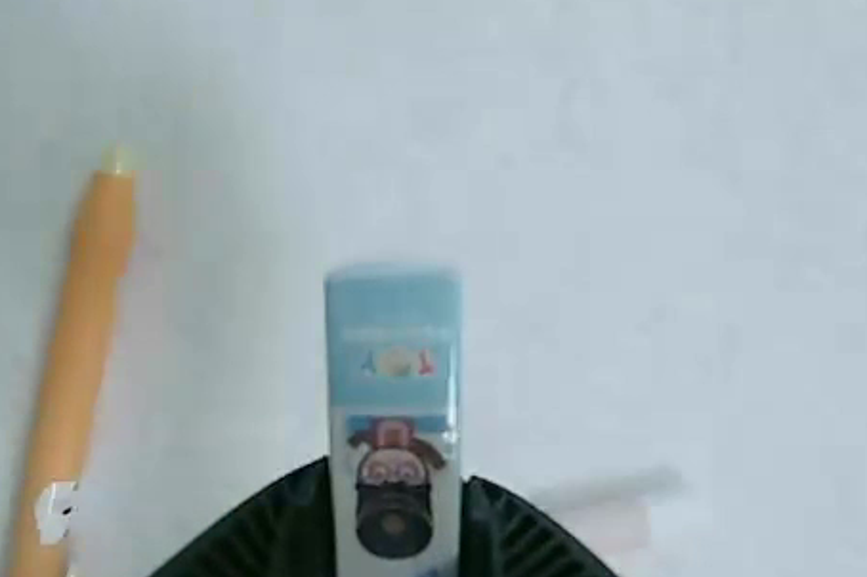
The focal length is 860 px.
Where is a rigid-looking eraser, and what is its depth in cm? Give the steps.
Position in the image: (394, 384)
Edges: (331, 492), (461, 492)
Size in the image = 461 - 331 = 130 px
Actual size ~ 1.9 cm
Distance from the camera = focal length * actual size / size in the image = 860 * 1.9 / 130 = 12.6 cm
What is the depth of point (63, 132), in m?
0.189
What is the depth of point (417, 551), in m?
0.127
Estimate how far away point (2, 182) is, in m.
0.189
